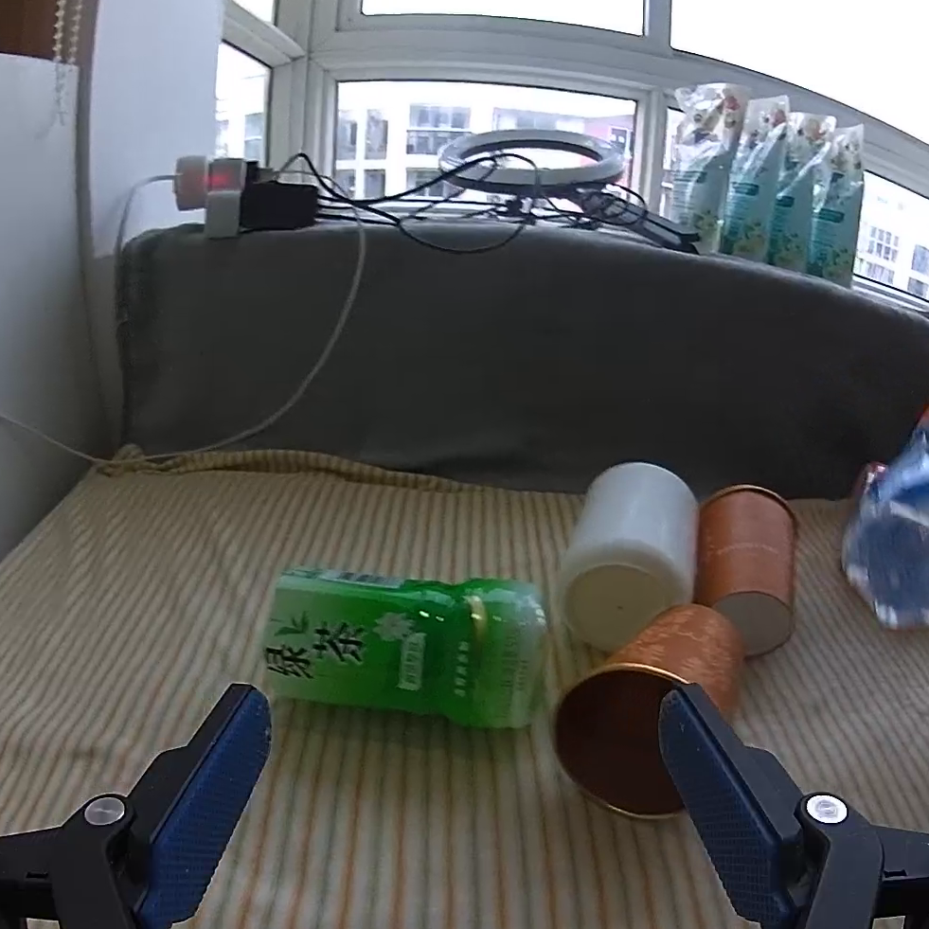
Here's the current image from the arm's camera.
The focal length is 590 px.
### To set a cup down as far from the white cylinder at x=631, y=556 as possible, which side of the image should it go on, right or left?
left

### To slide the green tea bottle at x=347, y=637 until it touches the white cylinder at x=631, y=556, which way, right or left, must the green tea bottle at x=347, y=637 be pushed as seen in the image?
right

